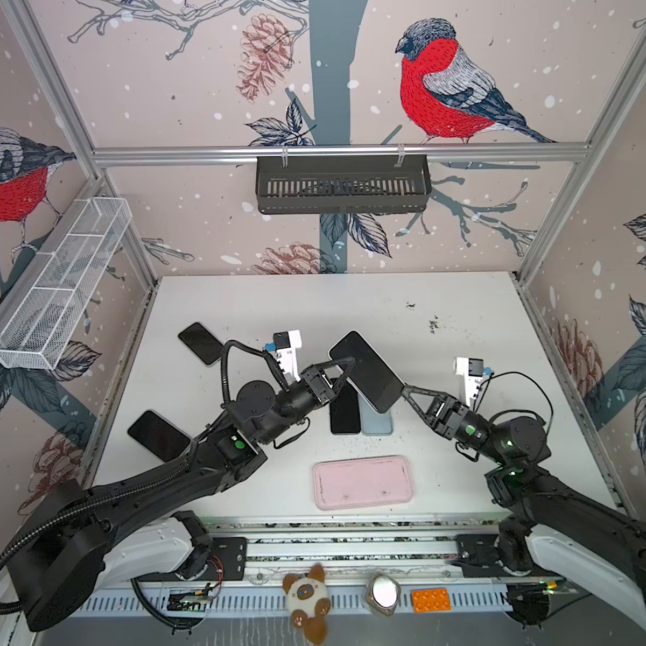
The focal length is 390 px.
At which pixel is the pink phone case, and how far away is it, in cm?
(378, 481), 80.8 cm
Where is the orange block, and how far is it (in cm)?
(424, 600), 69.4 cm
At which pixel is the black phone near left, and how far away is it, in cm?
(155, 427), 92.4 cm
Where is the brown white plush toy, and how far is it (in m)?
(309, 604), 0.673 m
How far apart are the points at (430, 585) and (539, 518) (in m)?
0.26
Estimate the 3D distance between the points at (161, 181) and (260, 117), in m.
0.32
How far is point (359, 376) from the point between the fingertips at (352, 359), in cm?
3.3
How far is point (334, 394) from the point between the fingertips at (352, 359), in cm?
8.0
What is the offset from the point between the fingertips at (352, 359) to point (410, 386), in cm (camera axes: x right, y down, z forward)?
10.4, 4.8, 0.8
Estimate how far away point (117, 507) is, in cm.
45.0
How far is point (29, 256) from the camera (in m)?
0.78
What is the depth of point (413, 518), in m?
0.81
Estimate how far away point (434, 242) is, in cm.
121.7
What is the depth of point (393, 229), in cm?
117.4
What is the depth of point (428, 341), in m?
1.10
